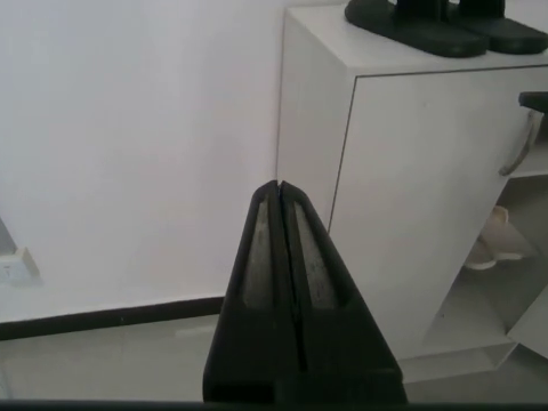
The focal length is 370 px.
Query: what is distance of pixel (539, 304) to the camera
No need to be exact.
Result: Roughly 832 mm.
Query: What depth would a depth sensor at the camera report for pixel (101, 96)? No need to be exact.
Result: Roughly 635 mm.
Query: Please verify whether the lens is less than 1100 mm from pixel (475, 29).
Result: Yes.
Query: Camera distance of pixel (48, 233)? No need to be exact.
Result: Roughly 770 mm.
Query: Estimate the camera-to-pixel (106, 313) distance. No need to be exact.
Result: Roughly 941 mm.
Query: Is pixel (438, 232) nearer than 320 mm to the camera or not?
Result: No.
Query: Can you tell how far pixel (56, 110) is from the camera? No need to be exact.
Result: Roughly 630 mm.
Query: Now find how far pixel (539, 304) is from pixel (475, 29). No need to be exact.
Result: Roughly 652 mm.
